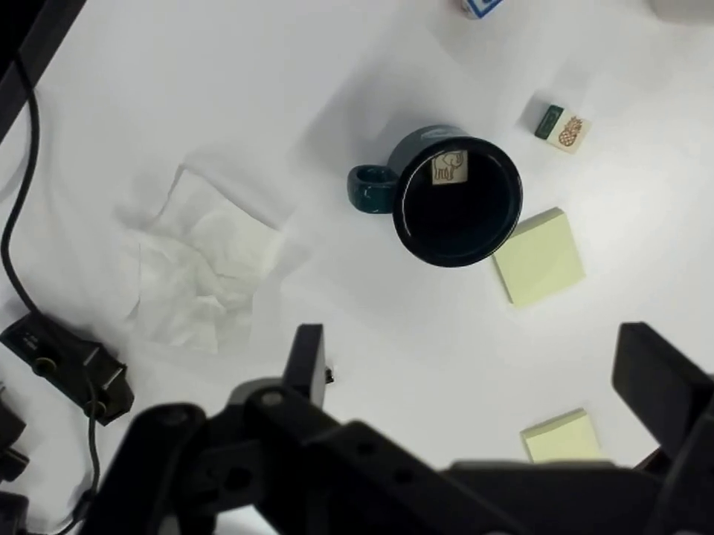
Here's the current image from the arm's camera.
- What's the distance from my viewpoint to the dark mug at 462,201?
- Approx. 18.5 in.
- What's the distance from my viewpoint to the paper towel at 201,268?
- Approx. 20.8 in.
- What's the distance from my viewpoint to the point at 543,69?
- Approx. 18.6 in.
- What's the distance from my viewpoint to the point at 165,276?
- Approx. 21.0 in.
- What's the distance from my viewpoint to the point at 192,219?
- Approx. 20.0 in.
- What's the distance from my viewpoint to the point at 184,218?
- Approx. 20.0 in.
